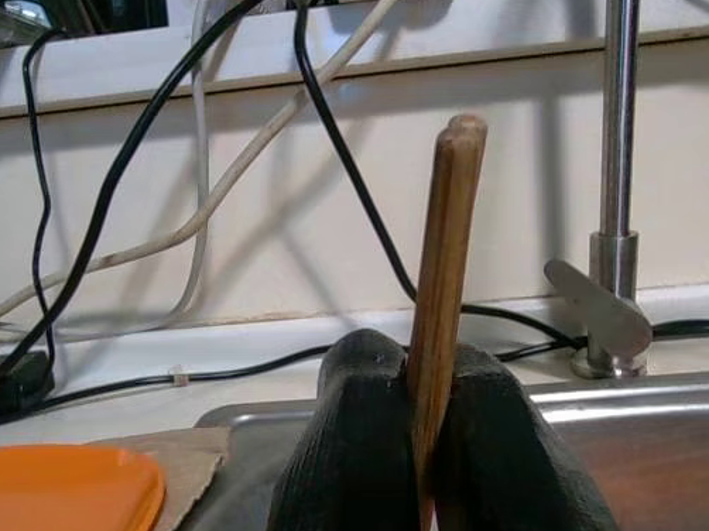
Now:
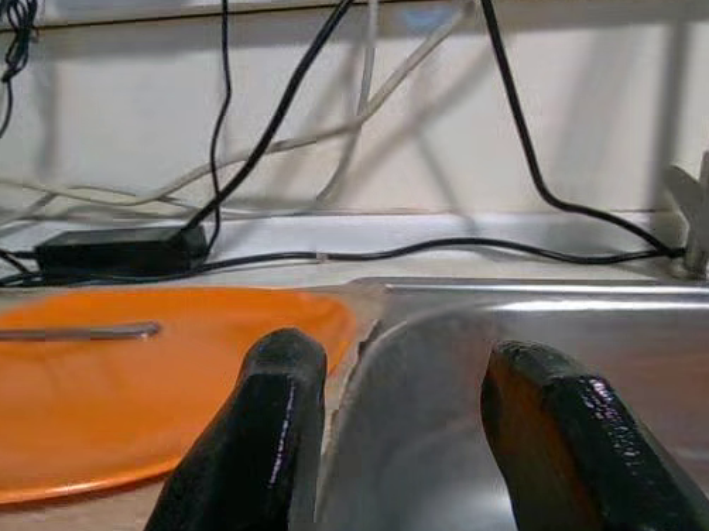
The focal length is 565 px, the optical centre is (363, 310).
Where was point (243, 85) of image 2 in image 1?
[71, 191]
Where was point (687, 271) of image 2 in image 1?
[592, 368]
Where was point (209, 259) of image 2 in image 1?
[55, 391]
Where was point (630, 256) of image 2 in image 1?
[532, 349]
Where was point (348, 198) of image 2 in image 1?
[212, 306]
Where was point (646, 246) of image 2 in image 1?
[546, 338]
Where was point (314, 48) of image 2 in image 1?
[125, 152]
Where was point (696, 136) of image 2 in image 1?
[585, 214]
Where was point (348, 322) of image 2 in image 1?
[155, 501]
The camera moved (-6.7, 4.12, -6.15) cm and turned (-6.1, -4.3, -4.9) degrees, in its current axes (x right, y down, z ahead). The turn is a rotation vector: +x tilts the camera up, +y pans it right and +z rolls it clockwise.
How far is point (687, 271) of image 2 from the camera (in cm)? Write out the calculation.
Match in image 1: (592, 368)
Lens distortion: small
Without the rotation = (592, 368) rotated by (6.1, 4.3, 4.9) degrees = (638, 330)
Shift in y = 330 - 271 = 59 px
Pixels from centre = 330 - 310 = 20 px
Depth = (focal length * move down - pixels from centre * move ahead) / shift = (565 * 4.12 - 20 * (-6.15)) / 59 = (2327.8 - (-123)) / 59 = 2450.8 / 59 = 41.5 cm
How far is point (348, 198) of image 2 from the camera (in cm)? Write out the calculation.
Match in image 1: (212, 306)
Lens distortion: small
Without the rotation = (212, 306) rotated by (6.1, 4.3, 4.9) degrees = (259, 235)
Shift in x = 259 - 348 = -89 px
Pixels from centre = 259 - 363 = -104 px
Depth = (focal length * move right - pixels from centre * move ahead) / shift = (565 * (-6.7) - (-104) * (-6.15)) / (-89) = (-3785.5 - 639.6) / (-89) = -4425.1 / (-89) = 49.7 cm
